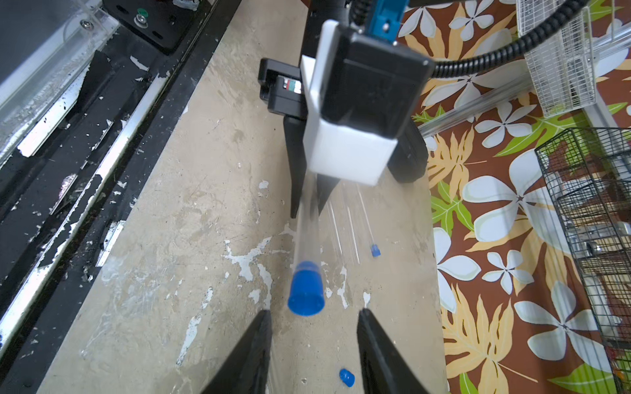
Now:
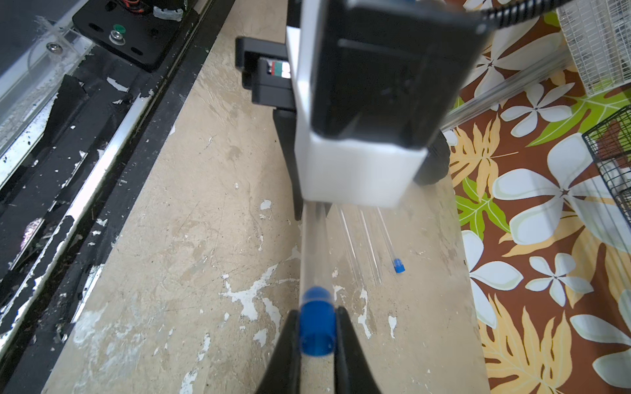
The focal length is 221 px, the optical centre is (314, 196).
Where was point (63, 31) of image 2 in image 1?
[94, 9]
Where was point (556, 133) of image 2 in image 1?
[518, 146]
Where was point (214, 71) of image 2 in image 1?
[223, 59]
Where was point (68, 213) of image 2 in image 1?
[97, 172]
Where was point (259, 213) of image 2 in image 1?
[258, 191]
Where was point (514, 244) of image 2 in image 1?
[476, 241]
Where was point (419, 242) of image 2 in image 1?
[395, 233]
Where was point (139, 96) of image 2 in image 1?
[157, 76]
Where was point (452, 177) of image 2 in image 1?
[429, 179]
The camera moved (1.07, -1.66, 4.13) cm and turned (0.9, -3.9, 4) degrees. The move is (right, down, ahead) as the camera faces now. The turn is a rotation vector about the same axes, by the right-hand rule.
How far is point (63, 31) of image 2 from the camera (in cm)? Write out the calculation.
In image 1: (94, 9)
Lens distortion: small, but non-square pixels can throw off triangulation
Depth by eye ≈ 21.1 cm
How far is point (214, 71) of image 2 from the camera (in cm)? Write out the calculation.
In image 1: (223, 59)
Lens distortion: small, but non-square pixels can throw off triangulation
Depth by eye ≈ 30.4 cm
